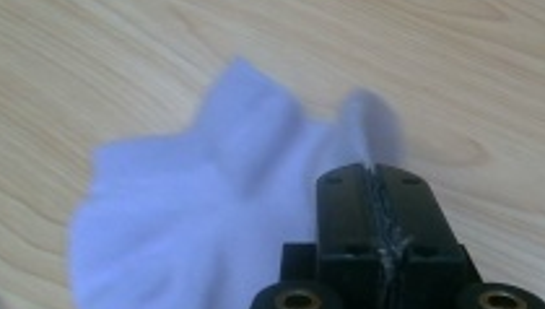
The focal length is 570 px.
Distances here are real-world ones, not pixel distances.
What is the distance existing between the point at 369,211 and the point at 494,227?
11.0cm

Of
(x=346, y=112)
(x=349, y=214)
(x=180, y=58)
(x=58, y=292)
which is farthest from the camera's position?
(x=180, y=58)

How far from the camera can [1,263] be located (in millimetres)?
193

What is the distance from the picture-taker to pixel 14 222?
0.201 metres

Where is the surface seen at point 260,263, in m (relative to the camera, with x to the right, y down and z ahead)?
(-0.004, 0.036, 0.183)

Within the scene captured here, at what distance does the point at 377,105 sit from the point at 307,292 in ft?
0.477

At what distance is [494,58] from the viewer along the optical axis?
21.5 cm

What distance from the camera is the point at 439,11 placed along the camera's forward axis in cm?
22.8

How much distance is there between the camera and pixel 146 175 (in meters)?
0.204

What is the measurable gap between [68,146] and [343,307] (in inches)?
6.60

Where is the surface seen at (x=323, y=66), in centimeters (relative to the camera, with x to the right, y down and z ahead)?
(2.0, -3.4, 22.1)

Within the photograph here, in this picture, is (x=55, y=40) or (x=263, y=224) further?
(x=55, y=40)

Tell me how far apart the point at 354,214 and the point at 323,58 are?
14.2 cm

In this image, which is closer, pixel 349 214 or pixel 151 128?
pixel 349 214

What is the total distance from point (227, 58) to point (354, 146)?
0.066 m

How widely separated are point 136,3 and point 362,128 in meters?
0.113

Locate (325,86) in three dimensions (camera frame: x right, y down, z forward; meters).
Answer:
(0.021, -0.025, 0.216)

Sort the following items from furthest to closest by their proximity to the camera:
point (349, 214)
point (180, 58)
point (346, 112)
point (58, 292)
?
point (180, 58)
point (346, 112)
point (58, 292)
point (349, 214)

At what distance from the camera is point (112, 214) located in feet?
0.650

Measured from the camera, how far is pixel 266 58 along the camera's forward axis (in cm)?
22.6

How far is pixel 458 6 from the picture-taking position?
22.9cm

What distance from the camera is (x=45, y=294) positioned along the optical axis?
0.611 ft

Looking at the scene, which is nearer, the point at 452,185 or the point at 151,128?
the point at 452,185
